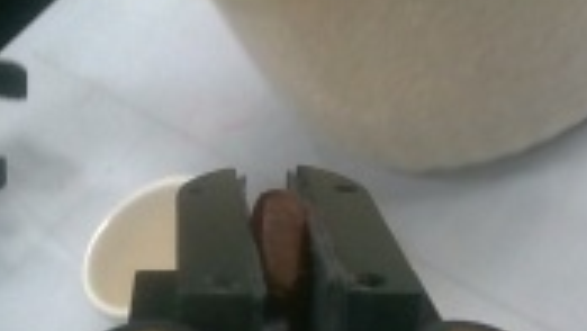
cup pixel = (140, 244)
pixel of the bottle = No bottle in this image.
